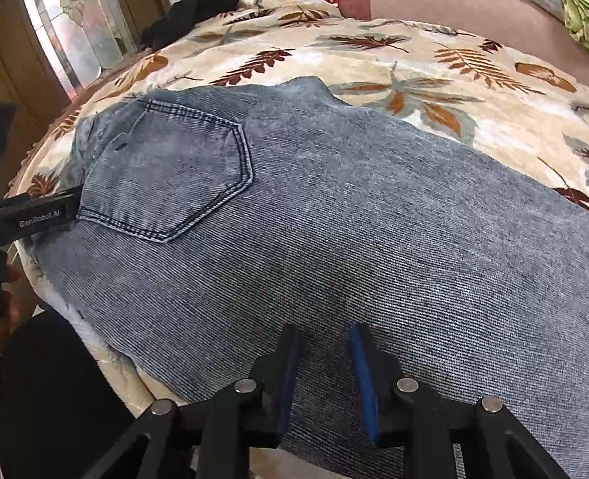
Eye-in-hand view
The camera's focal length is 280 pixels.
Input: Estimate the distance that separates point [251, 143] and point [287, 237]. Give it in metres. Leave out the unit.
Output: 0.075
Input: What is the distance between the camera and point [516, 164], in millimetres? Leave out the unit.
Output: 164
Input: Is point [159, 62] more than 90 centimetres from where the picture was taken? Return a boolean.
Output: false
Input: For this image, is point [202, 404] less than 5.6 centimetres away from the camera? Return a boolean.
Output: false
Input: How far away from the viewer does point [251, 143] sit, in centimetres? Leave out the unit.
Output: 17.1
